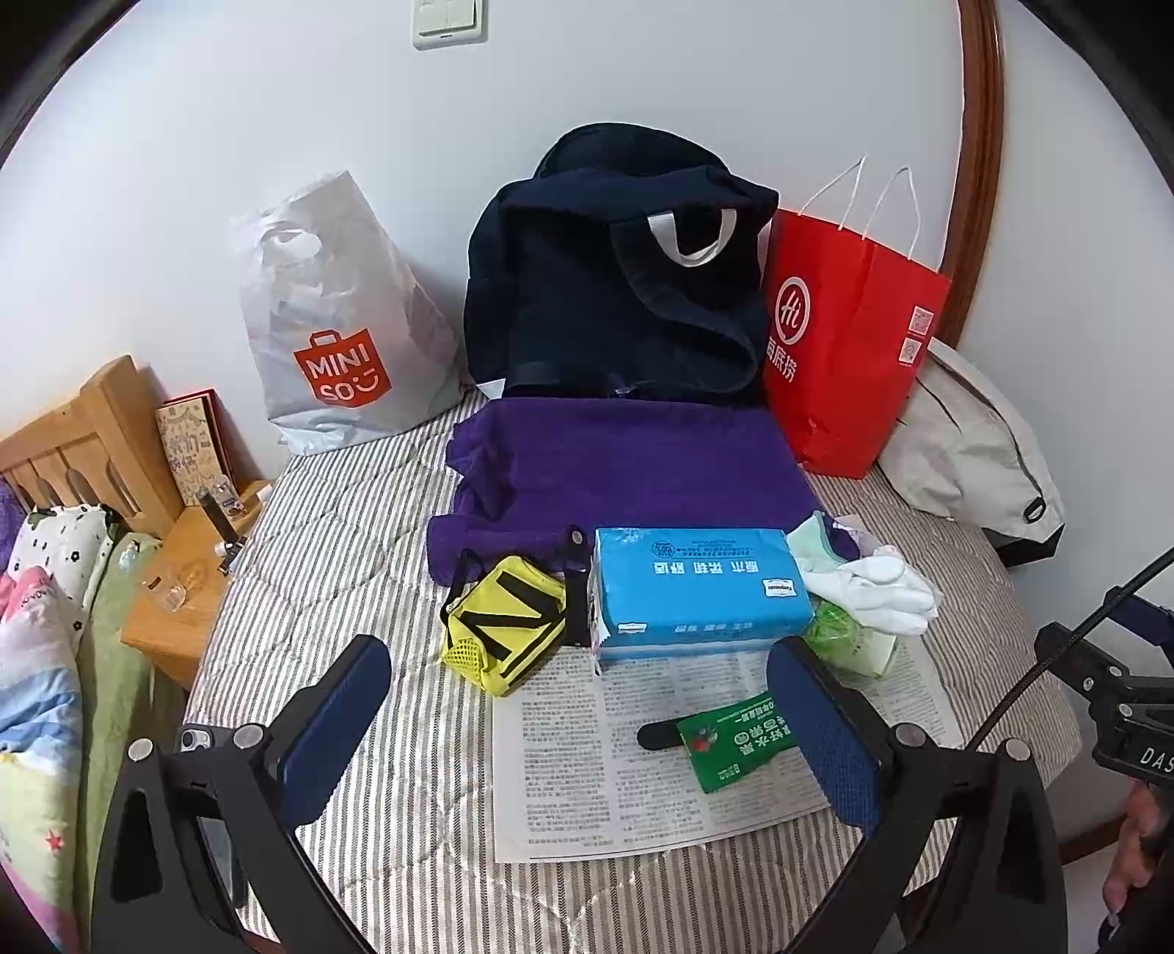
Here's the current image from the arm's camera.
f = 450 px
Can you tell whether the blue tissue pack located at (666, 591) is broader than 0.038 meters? Yes
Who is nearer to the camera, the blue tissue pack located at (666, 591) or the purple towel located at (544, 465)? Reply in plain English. Comparing the blue tissue pack located at (666, 591) with the purple towel located at (544, 465), the nearer to the camera is the blue tissue pack.
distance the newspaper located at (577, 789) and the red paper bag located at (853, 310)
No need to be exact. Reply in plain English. The distance from the newspaper located at (577, 789) to the red paper bag located at (853, 310) is 47 centimeters.
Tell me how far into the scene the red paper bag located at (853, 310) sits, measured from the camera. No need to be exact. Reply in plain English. The red paper bag located at (853, 310) has a depth from the camera of 35 centimeters.
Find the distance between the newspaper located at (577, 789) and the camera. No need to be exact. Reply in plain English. The range from the camera to the newspaper located at (577, 789) is 25 centimeters.
